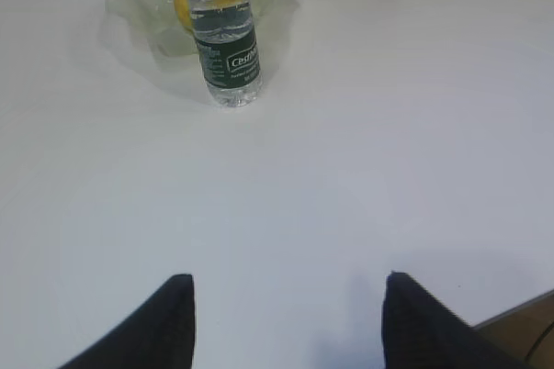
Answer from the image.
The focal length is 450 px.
Prompt: Estimate the straight-line distance from the gripper tips to the bottle. Use inches. Leave out the unit.
Response: 13.9

